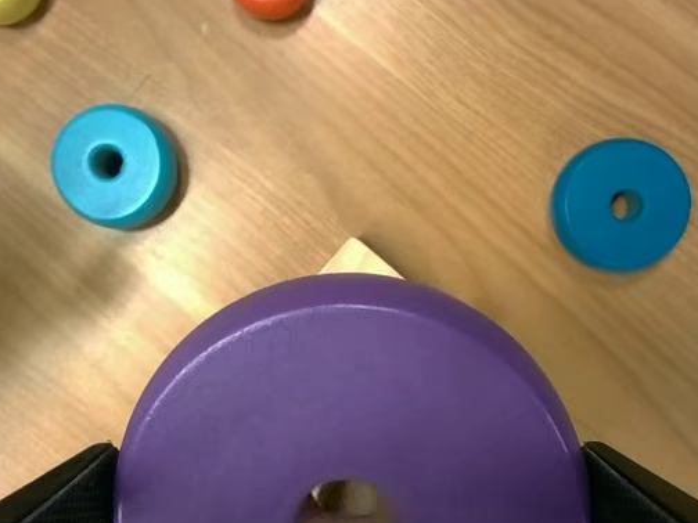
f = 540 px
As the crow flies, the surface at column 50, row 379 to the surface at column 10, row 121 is 14 centimeters.
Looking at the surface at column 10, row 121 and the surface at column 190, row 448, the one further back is the surface at column 10, row 121.
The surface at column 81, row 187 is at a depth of 27 centimeters.
